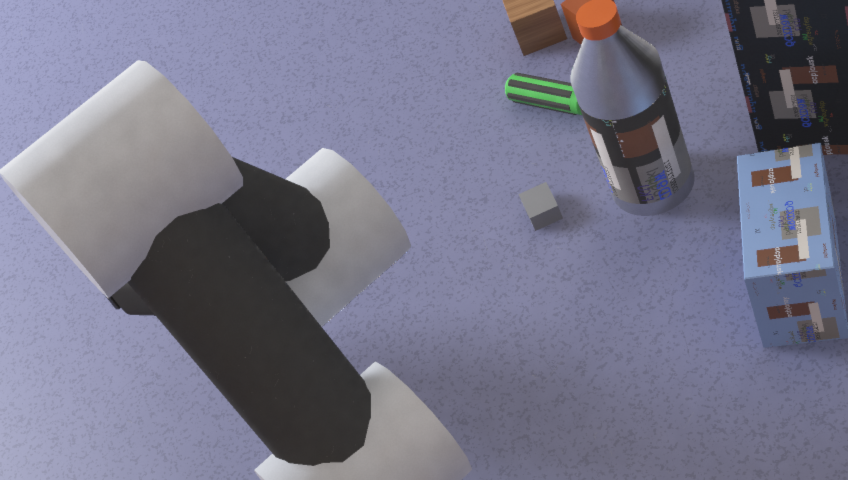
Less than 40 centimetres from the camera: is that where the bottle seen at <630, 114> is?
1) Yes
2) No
2
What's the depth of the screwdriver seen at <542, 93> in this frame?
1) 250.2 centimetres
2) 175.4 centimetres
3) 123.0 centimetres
3
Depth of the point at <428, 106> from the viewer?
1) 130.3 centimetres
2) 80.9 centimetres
1
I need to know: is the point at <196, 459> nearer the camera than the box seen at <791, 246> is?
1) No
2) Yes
1
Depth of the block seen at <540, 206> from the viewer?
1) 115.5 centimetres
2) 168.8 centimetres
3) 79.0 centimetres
1
